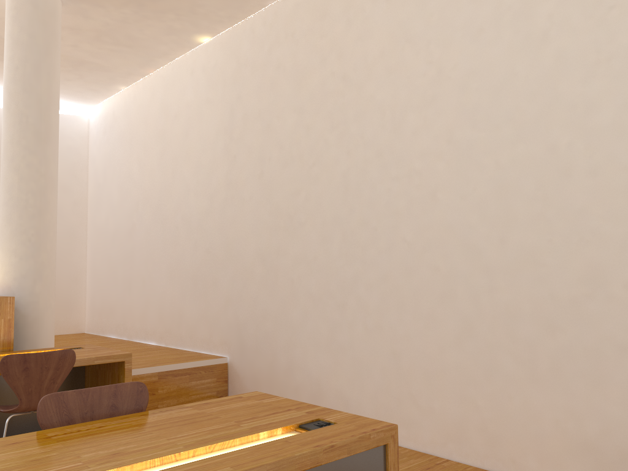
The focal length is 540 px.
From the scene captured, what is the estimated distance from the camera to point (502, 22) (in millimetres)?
3063

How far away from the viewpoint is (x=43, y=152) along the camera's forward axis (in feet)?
14.6

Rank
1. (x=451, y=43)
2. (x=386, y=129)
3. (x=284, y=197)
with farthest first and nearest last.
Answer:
(x=284, y=197)
(x=386, y=129)
(x=451, y=43)

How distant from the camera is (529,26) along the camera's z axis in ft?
9.66

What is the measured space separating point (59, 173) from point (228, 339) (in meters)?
4.23

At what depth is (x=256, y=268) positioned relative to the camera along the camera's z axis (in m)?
4.72

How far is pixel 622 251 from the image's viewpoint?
255 cm

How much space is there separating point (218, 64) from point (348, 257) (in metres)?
2.60

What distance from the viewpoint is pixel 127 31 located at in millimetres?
5324

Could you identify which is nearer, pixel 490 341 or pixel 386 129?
pixel 490 341

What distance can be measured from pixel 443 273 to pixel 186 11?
11.1 feet

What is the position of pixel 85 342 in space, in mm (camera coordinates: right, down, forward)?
(-2702, 1266, 6432)

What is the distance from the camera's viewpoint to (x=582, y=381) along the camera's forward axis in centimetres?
266

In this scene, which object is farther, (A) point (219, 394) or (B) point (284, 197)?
(A) point (219, 394)

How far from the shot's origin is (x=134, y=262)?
6.58 meters

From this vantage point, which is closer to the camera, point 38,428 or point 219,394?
point 38,428

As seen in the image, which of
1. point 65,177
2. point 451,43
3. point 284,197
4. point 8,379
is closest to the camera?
point 8,379

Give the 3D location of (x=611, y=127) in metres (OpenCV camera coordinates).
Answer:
(1.43, -0.52, 2.61)

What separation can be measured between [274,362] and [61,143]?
5108mm

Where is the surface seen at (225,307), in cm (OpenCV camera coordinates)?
(-82, 67, 504)

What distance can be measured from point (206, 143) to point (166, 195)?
951 millimetres

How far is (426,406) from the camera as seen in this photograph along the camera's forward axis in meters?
3.34

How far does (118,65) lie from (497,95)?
4.68 meters
